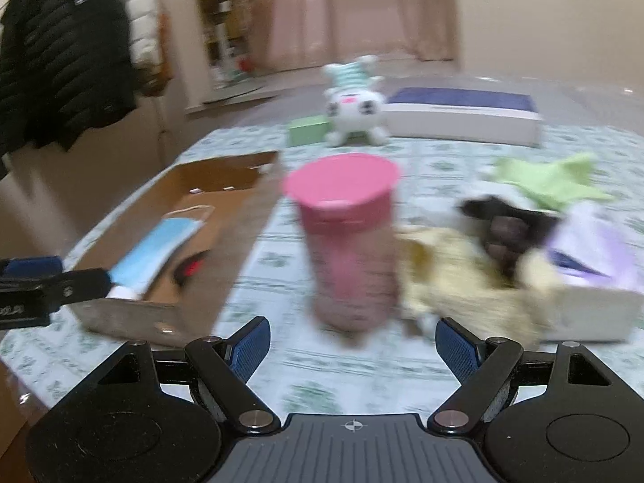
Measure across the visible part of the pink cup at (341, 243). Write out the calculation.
True size ≈ 15.6 cm
Edges: (341, 154), (341, 328)
Size in pixels = 328 - 154 = 174 px
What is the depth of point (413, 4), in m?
1.708
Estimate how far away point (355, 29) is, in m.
1.900
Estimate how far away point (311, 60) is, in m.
2.094
